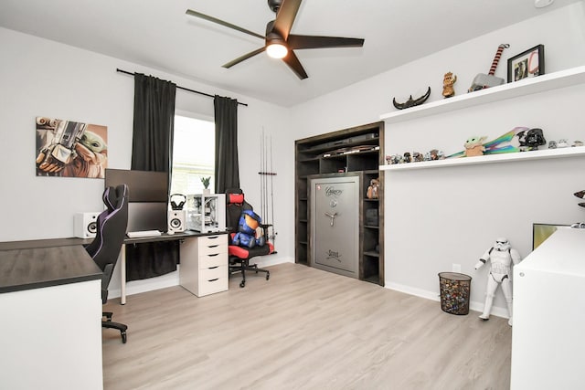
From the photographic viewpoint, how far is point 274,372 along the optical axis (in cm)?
178

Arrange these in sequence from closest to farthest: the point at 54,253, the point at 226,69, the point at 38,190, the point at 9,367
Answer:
1. the point at 9,367
2. the point at 54,253
3. the point at 38,190
4. the point at 226,69

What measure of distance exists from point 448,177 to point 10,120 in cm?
448

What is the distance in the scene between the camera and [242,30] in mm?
2018

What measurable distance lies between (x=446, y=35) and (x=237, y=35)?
210cm

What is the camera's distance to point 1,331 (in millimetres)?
994

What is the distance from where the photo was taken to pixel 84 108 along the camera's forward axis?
9.77 ft

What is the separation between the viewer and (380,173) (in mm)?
3555

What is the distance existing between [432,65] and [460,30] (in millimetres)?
468

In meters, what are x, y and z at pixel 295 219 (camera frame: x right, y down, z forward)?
(0.06, 0.44, 4.78)

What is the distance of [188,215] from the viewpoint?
12.0ft

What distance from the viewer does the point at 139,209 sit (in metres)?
3.18

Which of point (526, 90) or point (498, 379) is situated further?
point (526, 90)

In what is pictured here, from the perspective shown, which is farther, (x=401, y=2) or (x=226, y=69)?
(x=226, y=69)

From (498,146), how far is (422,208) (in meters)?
0.97

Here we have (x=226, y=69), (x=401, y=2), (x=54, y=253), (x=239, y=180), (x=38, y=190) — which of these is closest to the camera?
(x=54, y=253)

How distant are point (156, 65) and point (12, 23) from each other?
1.24 metres

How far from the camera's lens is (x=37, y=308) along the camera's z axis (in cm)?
106

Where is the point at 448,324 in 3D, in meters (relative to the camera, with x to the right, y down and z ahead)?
(1.41, 1.17, 2.45)

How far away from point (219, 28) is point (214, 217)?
82.9 inches

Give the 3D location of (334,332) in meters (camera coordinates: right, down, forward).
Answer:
(0.35, 1.17, 2.29)

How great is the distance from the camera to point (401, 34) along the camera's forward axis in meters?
2.70

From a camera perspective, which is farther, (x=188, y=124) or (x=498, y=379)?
(x=188, y=124)
